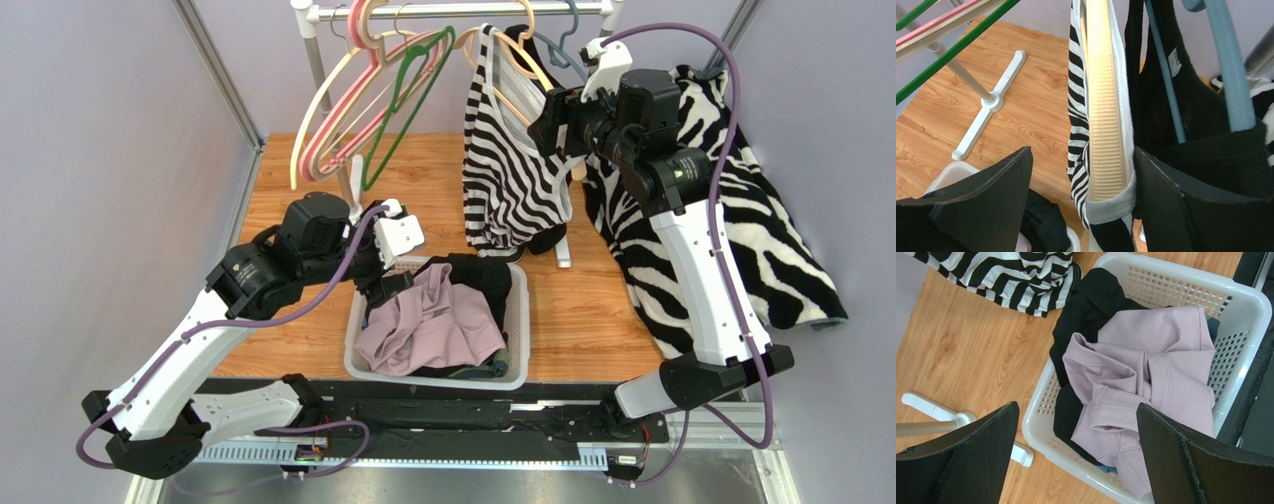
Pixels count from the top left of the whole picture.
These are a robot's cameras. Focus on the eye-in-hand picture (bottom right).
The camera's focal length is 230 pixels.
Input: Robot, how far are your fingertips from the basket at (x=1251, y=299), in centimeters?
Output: 31.5 cm.
